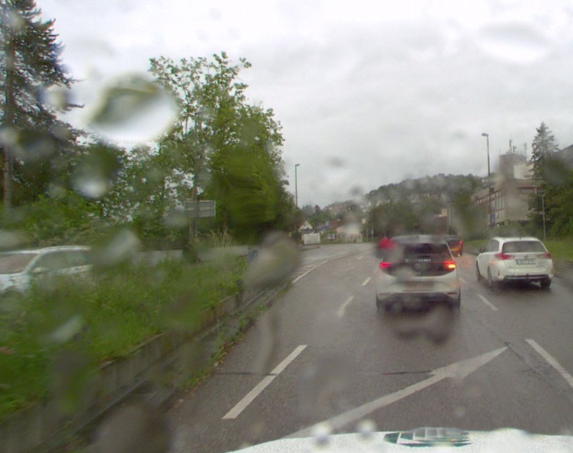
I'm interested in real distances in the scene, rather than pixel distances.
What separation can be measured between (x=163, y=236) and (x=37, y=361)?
31976 mm

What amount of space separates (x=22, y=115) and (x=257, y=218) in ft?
58.2

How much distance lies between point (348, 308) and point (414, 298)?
5.53 ft

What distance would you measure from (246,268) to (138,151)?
129ft

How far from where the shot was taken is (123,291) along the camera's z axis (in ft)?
25.7

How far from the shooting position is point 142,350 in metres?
5.62

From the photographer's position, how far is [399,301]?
9981mm

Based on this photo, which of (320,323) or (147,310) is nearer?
(147,310)

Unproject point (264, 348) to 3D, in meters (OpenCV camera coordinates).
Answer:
(-0.23, 1.65, 7.48)

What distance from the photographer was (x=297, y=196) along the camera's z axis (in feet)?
216

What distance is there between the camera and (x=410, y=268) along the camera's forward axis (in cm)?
990

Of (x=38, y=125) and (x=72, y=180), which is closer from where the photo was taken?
(x=38, y=125)

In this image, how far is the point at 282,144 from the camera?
50900mm

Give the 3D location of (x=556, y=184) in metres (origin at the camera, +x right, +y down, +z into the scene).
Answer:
(24.97, -3.89, 44.46)

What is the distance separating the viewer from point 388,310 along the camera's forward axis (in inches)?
404

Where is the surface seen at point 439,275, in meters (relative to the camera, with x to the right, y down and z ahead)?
(3.01, 0.95, 9.91)

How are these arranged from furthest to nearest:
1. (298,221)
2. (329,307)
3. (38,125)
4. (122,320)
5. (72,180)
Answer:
(298,221)
(72,180)
(38,125)
(329,307)
(122,320)

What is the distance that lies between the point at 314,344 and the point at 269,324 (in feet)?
6.92

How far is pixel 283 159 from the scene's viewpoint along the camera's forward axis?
188ft

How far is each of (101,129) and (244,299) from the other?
34815mm

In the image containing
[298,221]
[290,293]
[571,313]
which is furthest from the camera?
[298,221]

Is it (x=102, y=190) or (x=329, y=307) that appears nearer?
(x=329, y=307)

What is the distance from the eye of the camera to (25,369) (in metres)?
4.27
